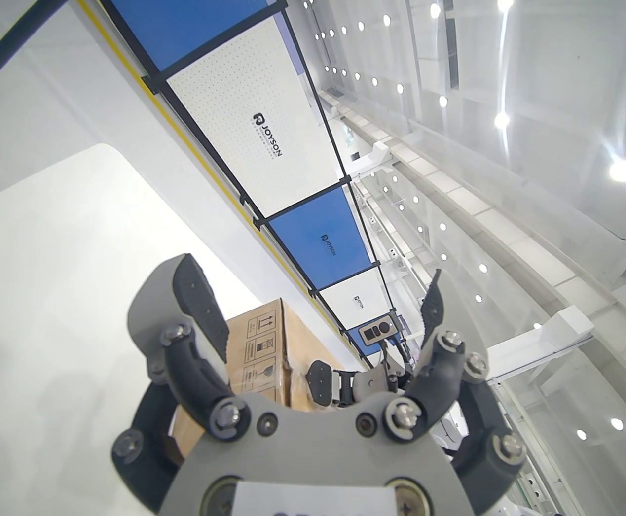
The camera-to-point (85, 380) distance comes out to 8.8 in.
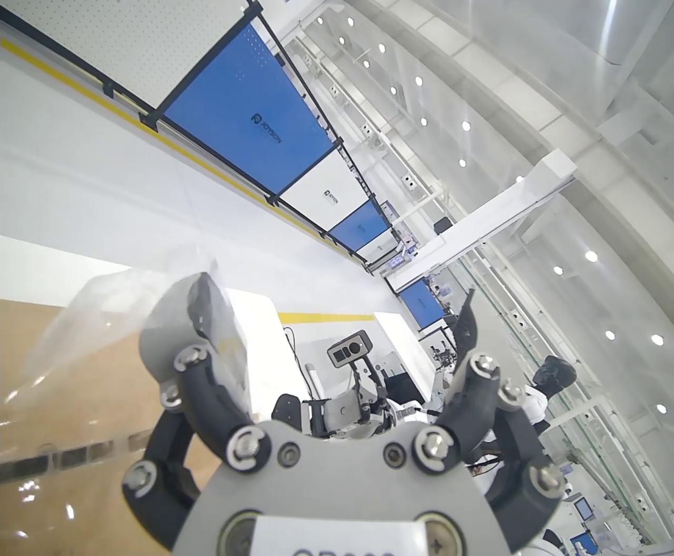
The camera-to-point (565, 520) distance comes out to 149.1 in.
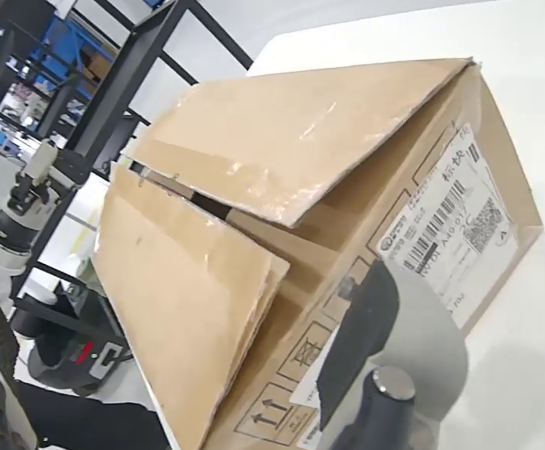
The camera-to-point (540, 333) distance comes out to 10.5 in.
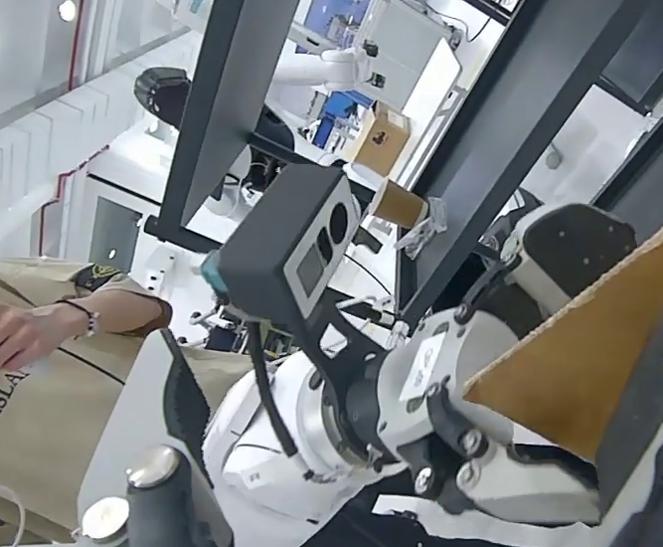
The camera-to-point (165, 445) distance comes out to 3.7 in.
